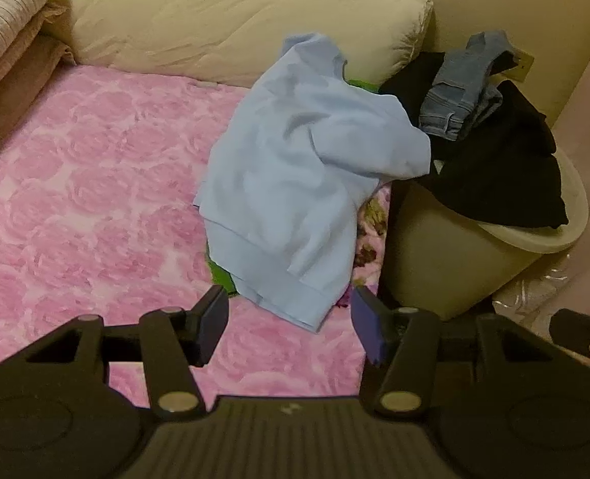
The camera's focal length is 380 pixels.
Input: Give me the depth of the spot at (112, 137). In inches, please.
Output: 28.2 in.
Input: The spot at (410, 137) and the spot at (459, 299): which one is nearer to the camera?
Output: The spot at (410, 137).
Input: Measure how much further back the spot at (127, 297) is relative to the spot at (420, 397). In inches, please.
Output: 18.9 in.
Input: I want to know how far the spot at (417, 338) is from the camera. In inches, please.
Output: 3.5 in.
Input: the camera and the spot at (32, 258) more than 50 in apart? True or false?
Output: False.
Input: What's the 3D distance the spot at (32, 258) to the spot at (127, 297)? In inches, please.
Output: 8.0 in.
